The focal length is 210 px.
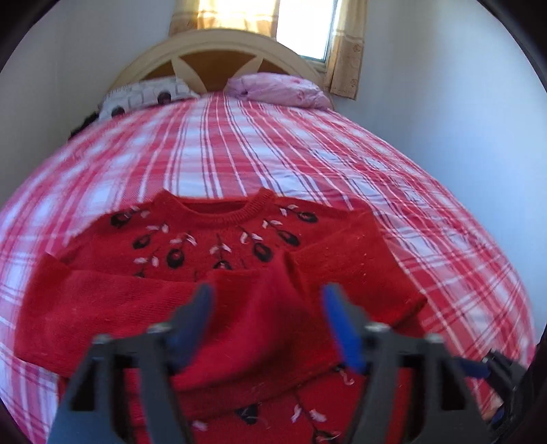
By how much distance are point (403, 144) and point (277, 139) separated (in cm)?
160.9

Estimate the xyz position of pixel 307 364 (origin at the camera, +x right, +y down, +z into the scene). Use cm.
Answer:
(3.2, 10.4, 13.9)

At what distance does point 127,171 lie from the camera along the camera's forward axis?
0.335 metres

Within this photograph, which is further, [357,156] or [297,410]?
[357,156]

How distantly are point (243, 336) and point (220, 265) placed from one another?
0.274ft

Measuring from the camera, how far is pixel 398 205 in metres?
0.366

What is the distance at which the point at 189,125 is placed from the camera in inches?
22.85

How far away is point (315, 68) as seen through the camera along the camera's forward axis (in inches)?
49.79

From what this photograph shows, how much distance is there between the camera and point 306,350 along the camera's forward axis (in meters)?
0.148

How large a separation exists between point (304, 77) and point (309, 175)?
4.667 feet

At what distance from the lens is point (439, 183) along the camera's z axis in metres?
0.553

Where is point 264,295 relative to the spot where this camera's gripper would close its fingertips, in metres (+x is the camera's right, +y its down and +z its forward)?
(-0.002, 0.018, 0.042)

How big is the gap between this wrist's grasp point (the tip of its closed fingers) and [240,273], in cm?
7.3

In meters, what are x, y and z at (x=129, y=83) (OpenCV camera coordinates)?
(-1.022, -1.113, 0.993)

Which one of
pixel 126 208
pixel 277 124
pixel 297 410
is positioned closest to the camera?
pixel 297 410

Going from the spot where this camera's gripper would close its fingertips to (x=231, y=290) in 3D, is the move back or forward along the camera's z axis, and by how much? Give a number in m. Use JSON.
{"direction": "forward", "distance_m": 0.049}

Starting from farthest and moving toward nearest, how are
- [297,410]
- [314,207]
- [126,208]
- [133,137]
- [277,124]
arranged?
[277,124] → [133,137] → [314,207] → [126,208] → [297,410]

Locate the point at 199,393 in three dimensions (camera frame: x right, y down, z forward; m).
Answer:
(-0.050, 0.118, 0.113)

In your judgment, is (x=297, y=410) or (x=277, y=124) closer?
(x=297, y=410)

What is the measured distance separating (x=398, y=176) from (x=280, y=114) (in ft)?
1.871

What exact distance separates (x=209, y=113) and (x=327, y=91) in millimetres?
1185

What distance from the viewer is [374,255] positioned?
0.218 metres

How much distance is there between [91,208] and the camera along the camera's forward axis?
0.250m

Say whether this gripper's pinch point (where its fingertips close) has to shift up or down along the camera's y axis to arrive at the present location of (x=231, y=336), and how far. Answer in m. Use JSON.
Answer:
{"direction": "down", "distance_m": 0.049}

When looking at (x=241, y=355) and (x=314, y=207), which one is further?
(x=314, y=207)

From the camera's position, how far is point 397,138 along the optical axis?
59.77 inches

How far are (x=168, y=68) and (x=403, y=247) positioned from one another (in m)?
1.695
